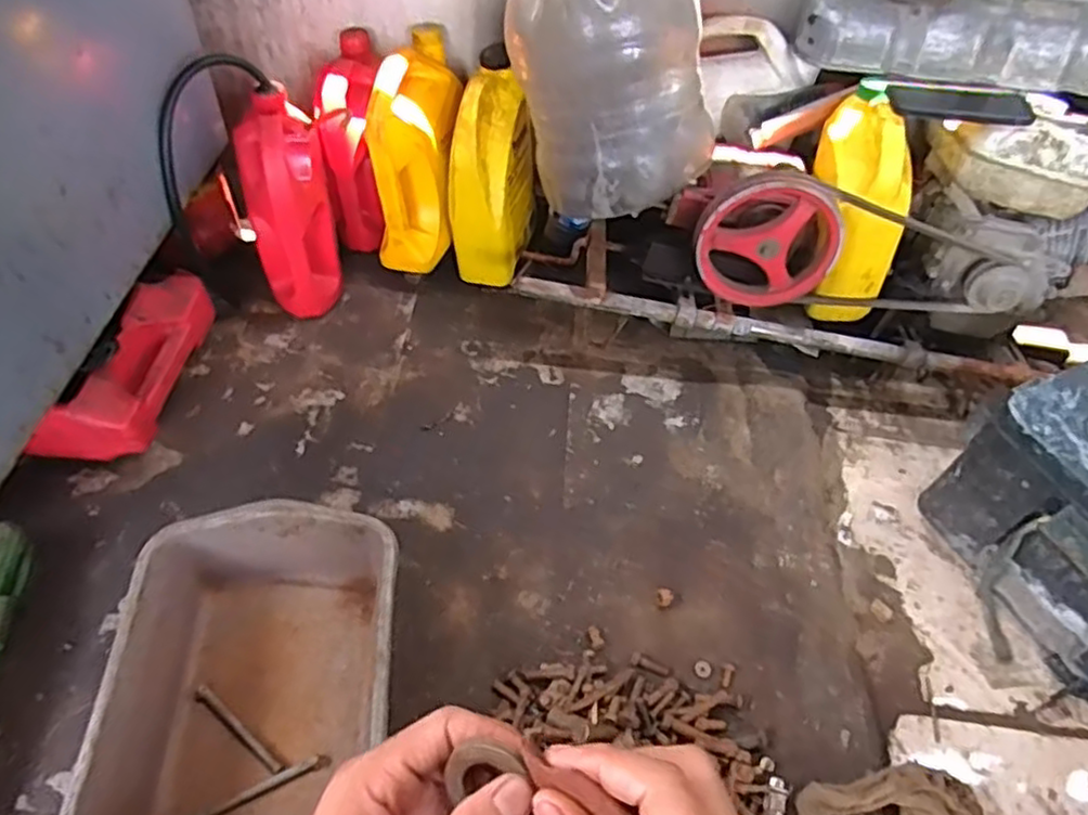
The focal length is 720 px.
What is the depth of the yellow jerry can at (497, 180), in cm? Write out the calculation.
Opposite edges: (491, 45), (491, 288)
Actual span ≈ 38.5 cm
Span in pixels = 288 − 45 = 243 px
Distance = focal length × actual span ÷ span in pixels = 720 × 38.5 ÷ 243 = 114.1 cm
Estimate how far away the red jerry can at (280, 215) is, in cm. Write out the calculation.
Opposite edges: (273, 83), (317, 317)
Actual span ≈ 36.0 cm
Span in pixels = √((317 − 273)² + (317 − 83)²) = 238 px
Distance = focal length × actual span ÷ span in pixels = 720 × 36.0 ÷ 238 = 108.9 cm
